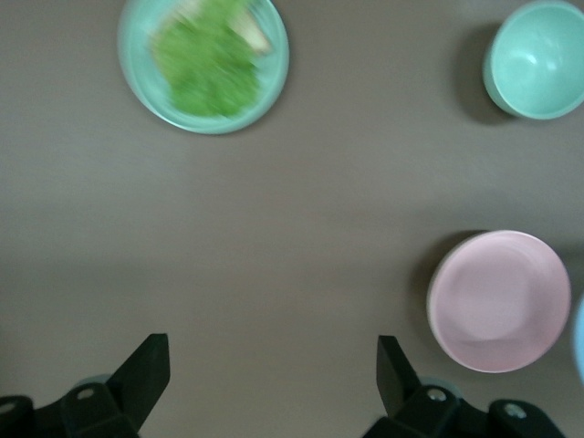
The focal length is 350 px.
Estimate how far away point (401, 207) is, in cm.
49.1
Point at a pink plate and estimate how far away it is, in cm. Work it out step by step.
Location: (497, 302)
Edges: (433, 334), (565, 268)
Apparent size = sqrt((565 - 433)**2 + (334 - 268)**2) = 148 px
Physical size ~ 20.9 cm
Distance from the camera = focal length * physical size / apparent size = 350 * 20.9 / 148 = 49.4 cm
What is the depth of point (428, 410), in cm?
9.7
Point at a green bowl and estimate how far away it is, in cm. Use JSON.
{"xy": [537, 56], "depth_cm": 45.9}
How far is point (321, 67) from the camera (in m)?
0.47
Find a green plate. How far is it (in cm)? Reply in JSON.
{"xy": [203, 63], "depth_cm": 42.7}
